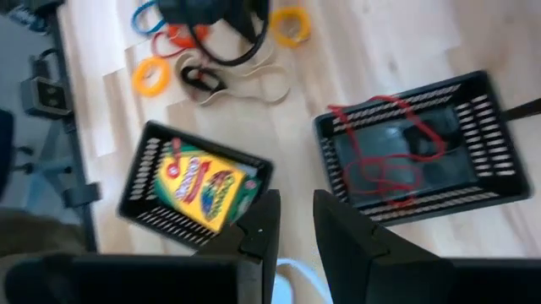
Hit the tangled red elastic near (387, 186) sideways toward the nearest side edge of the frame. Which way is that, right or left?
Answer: right
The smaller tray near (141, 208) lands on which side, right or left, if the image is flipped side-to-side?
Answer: right
